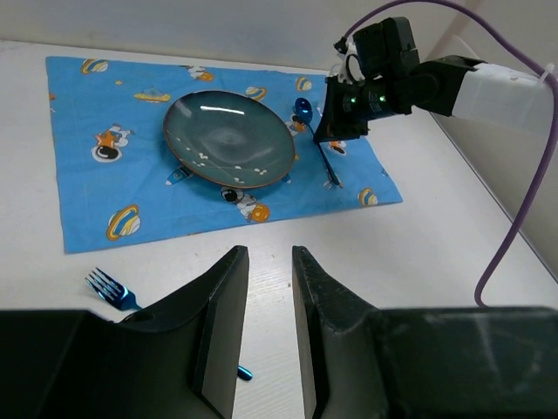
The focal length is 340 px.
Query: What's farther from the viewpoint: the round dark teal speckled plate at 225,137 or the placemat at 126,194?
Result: The round dark teal speckled plate is further away.
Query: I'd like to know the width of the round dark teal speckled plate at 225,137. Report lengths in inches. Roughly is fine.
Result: Looks like 8 in.
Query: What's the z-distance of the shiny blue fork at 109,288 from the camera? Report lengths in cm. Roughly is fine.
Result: Roughly 38 cm.
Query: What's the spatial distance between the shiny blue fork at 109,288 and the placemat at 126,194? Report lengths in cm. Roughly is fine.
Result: The distance is about 14 cm.
